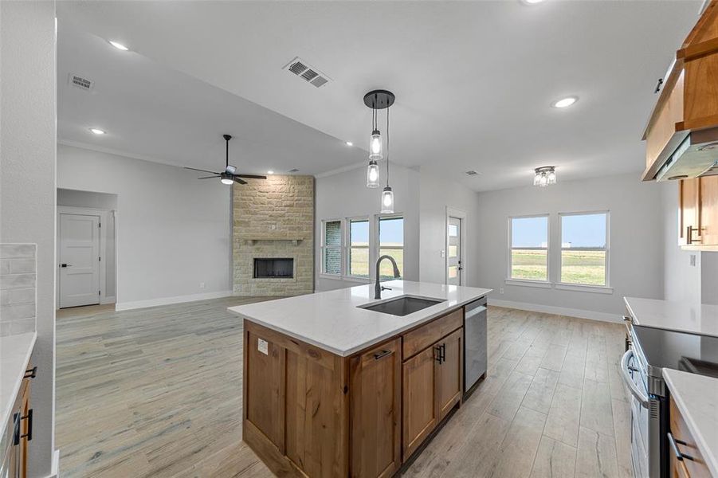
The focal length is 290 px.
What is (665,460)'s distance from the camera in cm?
113

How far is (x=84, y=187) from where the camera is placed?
500 centimetres

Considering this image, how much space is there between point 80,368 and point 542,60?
5.00m

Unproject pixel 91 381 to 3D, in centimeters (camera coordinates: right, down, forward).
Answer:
(-255, 135, 272)

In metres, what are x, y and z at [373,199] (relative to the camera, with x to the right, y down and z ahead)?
(0.28, -0.78, 5.66)

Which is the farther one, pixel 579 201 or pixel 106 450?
pixel 579 201

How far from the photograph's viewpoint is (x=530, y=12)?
5.05ft

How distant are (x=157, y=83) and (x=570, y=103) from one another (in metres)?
3.95

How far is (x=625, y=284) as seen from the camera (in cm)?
487

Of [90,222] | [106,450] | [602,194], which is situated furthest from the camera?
[90,222]

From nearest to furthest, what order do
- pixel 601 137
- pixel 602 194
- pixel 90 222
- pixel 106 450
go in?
pixel 106 450, pixel 601 137, pixel 602 194, pixel 90 222

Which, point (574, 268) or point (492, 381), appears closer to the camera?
point (492, 381)

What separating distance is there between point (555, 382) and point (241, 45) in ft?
12.7

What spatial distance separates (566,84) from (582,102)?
440 mm

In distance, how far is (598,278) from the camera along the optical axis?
516cm

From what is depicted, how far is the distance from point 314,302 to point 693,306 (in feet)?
9.87

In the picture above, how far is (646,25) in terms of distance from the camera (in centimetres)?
161

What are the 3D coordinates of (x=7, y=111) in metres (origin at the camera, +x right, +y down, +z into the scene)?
(-1.68, -0.61, 1.37)

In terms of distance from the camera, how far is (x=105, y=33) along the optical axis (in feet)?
5.61

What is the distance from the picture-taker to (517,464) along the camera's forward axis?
5.81 ft

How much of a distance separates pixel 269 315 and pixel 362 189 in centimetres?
437

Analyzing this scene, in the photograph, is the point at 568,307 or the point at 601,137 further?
the point at 568,307

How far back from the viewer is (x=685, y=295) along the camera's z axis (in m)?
3.25
